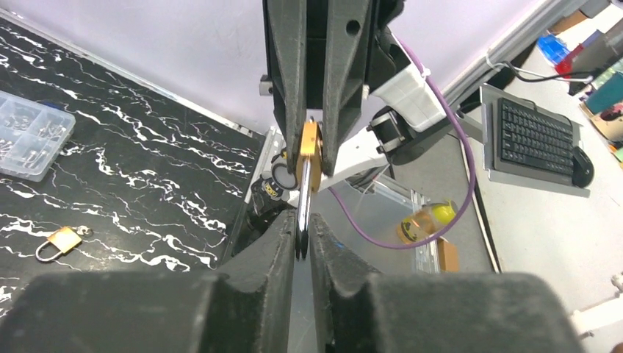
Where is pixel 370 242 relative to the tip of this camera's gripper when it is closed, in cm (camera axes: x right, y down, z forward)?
(17.0, 14.4, 67.2)

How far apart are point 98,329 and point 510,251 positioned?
2830 mm

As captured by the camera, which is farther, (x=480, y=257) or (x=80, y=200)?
(x=480, y=257)

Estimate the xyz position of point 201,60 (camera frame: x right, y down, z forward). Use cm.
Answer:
(-24.2, -27.6, 73.4)

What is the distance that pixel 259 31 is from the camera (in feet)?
2.164

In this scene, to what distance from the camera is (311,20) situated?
0.189 meters

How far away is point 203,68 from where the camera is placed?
2.467 ft

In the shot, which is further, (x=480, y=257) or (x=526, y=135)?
(x=480, y=257)

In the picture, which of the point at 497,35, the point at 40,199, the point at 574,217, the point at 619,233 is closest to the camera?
the point at 40,199

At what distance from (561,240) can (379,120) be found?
7.289ft

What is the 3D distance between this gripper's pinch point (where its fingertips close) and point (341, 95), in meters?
0.069

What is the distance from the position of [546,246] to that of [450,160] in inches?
41.04

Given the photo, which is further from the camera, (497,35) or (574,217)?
(574,217)

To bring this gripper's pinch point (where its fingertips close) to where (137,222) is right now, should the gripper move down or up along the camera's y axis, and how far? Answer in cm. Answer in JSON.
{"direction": "down", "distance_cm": 6.1}

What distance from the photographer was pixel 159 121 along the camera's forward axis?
28.30 inches

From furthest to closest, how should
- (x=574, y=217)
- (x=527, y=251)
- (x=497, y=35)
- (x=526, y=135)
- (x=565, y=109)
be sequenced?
(x=565, y=109) > (x=527, y=251) > (x=574, y=217) > (x=526, y=135) > (x=497, y=35)

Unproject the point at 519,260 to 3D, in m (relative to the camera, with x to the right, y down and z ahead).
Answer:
(1.533, 0.580, 2.249)

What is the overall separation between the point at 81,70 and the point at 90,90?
0.057 meters

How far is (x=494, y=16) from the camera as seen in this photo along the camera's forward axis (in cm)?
58.3

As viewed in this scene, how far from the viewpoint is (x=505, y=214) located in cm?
252.9

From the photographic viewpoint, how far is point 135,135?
67.1 centimetres

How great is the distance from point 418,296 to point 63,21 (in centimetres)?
96.0

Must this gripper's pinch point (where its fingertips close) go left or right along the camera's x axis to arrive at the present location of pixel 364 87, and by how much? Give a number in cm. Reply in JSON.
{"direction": "right", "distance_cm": 4.3}

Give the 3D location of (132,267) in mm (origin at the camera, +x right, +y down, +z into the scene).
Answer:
(-295, 149, 537)

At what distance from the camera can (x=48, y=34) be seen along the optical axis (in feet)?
2.297

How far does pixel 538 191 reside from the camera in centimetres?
235.6

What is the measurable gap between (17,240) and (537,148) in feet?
3.204
